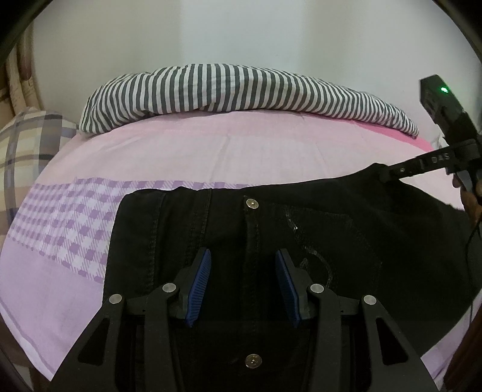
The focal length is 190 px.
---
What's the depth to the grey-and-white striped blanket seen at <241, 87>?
302 mm or so.
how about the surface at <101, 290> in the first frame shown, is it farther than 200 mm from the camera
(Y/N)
N
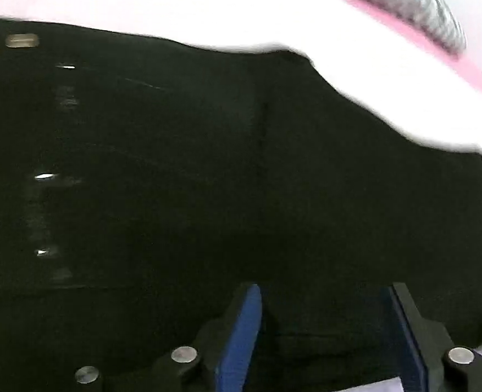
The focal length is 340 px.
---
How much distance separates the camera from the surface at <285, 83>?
Its depth is about 240 mm.
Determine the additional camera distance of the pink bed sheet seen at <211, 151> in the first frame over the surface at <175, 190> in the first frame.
I'd say 103 mm.
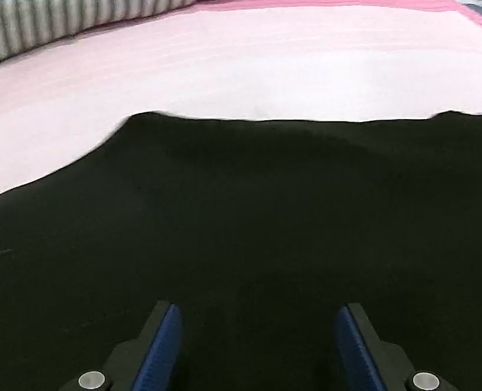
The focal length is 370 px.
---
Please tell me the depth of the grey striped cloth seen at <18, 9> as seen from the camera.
About 300 mm.
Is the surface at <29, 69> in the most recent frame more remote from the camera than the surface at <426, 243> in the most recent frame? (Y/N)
Y
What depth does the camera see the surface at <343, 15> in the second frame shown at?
I'd estimate 384 mm.
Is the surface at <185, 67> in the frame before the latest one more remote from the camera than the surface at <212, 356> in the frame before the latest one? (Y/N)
Y
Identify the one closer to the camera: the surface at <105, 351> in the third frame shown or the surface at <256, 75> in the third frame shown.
The surface at <105, 351> in the third frame shown is nearer.
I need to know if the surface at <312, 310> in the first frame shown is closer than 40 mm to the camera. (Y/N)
N
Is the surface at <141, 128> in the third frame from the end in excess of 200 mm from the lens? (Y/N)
Y
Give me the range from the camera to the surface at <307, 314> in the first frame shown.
I'd estimate 63 mm.
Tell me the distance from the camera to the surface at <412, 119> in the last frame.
Looks like 258 mm.
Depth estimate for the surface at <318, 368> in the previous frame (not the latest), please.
Maybe 158 mm.
